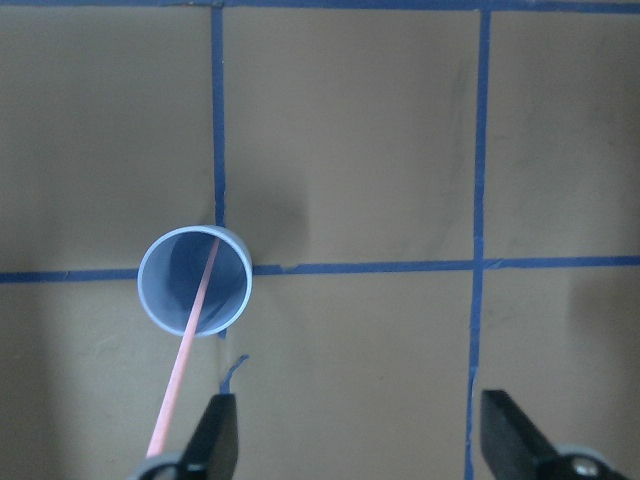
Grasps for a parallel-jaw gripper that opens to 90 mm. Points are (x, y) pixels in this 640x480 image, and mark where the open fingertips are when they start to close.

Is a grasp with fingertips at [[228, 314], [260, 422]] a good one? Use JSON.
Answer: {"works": false, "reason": "misses"}

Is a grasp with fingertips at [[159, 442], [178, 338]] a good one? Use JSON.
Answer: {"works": true}

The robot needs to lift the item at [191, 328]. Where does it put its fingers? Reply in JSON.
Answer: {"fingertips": [[172, 334], [182, 430]]}

